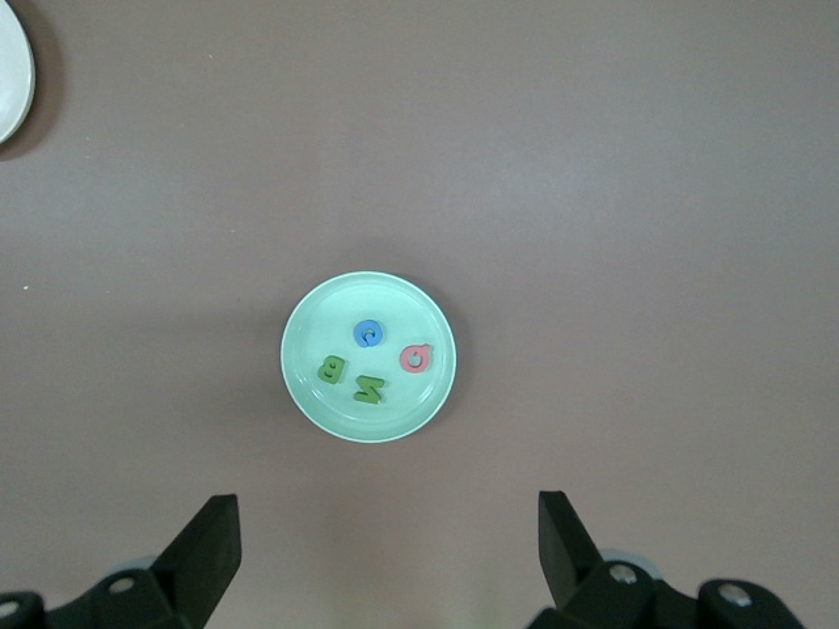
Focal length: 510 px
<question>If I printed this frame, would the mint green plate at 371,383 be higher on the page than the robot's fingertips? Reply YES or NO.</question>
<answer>YES</answer>
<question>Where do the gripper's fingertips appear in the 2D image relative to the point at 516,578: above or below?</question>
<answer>above</answer>
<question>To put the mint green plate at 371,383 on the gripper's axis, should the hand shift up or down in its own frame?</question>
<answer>down</answer>
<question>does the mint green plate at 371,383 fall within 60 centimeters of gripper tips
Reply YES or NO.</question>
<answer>YES</answer>
